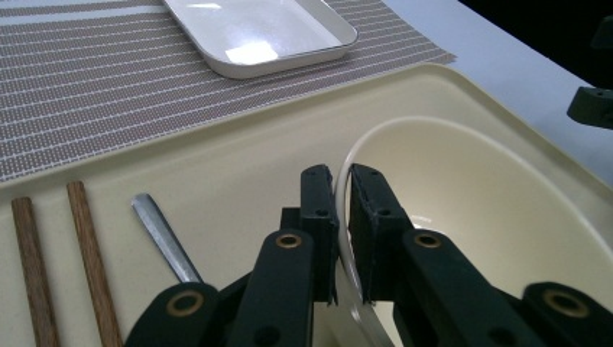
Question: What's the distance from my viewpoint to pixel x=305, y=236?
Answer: It's roughly 2.9 inches from the lens.

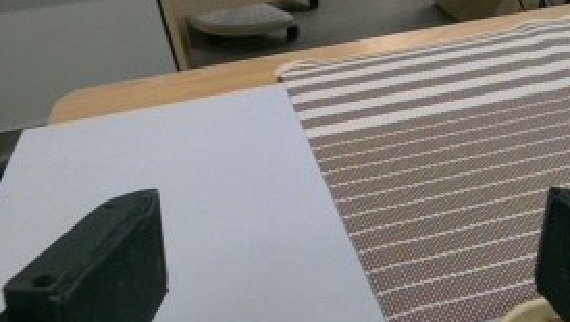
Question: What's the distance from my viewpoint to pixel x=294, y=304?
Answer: It's roughly 7.9 inches from the lens.

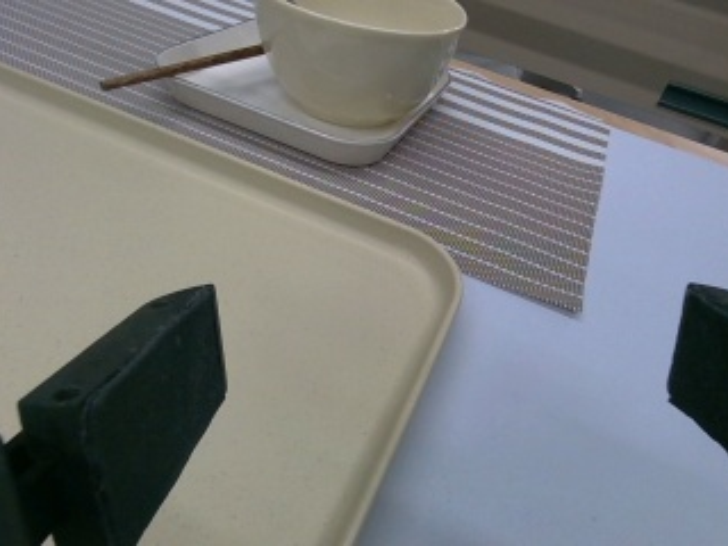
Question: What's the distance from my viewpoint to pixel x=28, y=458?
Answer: It's roughly 2.4 inches from the lens.

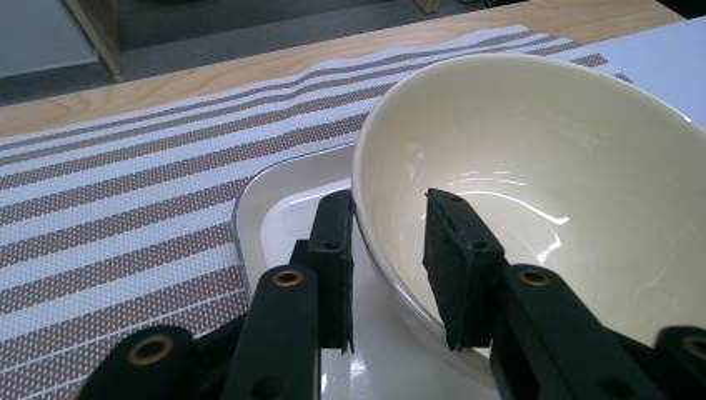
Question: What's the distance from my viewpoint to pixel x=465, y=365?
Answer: It's roughly 3.2 inches from the lens.

